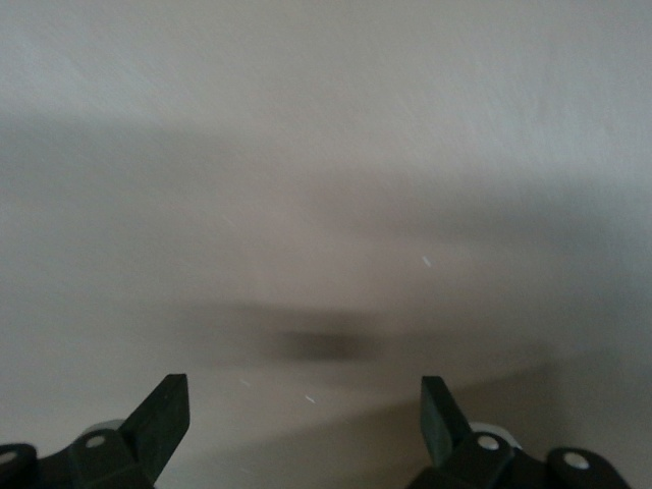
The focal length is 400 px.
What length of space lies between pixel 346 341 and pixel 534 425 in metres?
0.120

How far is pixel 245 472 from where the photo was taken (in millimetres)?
219

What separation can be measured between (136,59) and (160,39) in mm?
13

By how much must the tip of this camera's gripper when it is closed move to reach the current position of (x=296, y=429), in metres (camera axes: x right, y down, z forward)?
(-0.007, 0.036, 0.049)

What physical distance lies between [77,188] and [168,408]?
107 millimetres

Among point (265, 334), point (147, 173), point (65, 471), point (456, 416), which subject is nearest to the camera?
point (65, 471)

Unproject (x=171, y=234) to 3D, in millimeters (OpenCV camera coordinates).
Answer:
(-73, -7, 182)

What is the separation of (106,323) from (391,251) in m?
0.143

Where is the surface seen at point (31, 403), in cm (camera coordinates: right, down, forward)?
(-15.4, 8.0, 20.2)

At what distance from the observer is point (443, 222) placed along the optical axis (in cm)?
18.5

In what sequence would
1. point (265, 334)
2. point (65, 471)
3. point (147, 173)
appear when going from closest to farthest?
point (65, 471) < point (147, 173) < point (265, 334)

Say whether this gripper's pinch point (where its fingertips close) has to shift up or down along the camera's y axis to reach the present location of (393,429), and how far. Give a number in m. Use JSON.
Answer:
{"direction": "down", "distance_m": 0.037}

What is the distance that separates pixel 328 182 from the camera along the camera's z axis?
0.585ft

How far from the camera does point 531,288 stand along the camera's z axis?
0.197 metres

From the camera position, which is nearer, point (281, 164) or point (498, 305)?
point (281, 164)

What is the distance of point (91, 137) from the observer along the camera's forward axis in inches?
6.65

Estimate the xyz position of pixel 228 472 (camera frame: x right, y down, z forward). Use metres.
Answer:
(-0.056, 0.125, 0.219)

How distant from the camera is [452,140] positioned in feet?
0.575

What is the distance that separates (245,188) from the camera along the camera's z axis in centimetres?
17.8

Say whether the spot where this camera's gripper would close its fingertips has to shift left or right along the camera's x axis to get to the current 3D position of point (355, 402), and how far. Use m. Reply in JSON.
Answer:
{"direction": "right", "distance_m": 0.024}

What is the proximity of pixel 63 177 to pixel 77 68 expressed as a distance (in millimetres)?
46

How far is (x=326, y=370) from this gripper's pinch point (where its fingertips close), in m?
0.041

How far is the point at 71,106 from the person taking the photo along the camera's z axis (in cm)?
16.5

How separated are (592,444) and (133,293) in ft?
0.864

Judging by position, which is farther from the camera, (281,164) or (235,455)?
(235,455)

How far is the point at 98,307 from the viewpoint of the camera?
0.190 metres

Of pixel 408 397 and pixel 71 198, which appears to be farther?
pixel 408 397
